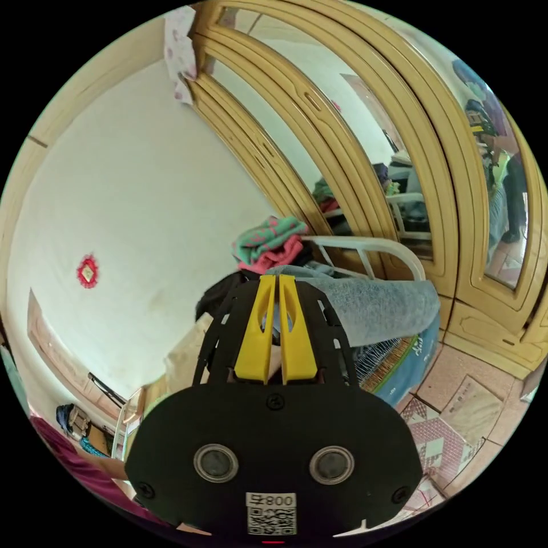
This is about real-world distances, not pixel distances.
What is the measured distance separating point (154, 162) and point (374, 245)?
1.342m

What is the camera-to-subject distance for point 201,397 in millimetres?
43

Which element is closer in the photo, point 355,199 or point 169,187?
point 355,199

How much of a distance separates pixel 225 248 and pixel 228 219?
205mm

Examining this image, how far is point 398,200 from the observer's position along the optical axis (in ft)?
1.644

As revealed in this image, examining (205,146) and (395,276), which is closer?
(395,276)

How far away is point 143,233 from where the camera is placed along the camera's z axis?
841mm

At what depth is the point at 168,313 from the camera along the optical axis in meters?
1.033

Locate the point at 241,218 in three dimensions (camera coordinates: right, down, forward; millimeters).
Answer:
(-243, -424, 1070)

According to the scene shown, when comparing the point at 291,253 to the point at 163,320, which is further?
the point at 163,320

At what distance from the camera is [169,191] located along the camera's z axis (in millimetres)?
839

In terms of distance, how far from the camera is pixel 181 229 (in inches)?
37.01

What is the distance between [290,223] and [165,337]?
1.255 meters

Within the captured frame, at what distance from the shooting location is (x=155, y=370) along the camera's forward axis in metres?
1.081

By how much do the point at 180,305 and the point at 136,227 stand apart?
0.642 m

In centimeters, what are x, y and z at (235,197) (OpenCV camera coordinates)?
(-28.3, -56.4, 101.2)

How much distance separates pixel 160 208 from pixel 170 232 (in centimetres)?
18.0

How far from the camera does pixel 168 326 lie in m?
1.056

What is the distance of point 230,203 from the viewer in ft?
3.320

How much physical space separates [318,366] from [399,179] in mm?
1196

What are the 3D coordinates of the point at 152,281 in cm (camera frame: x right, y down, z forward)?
(-87.6, 2.1, 93.7)
